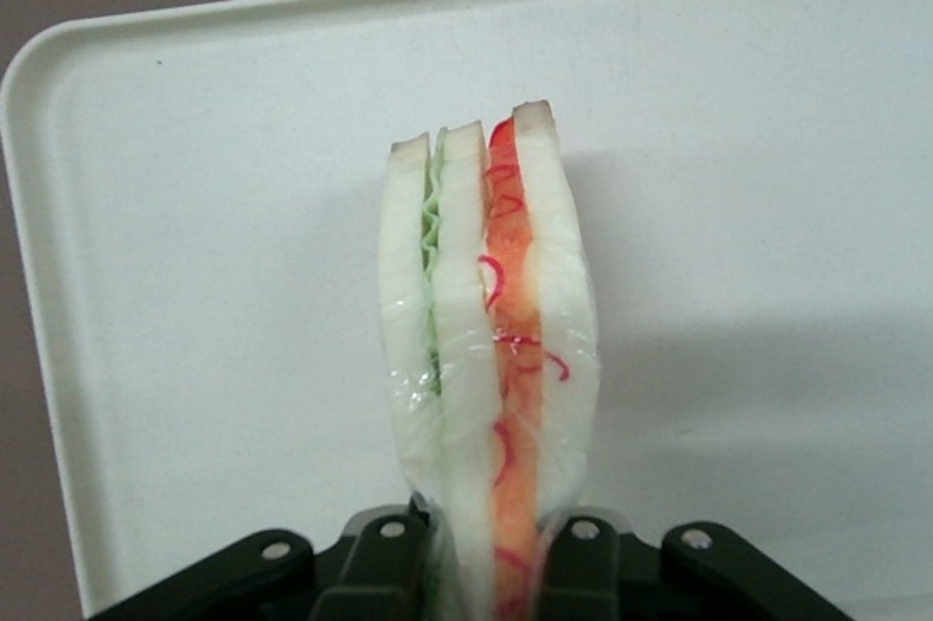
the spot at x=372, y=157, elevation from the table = 0 centimeters
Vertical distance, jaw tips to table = 8 centimeters
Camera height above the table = 24 centimeters
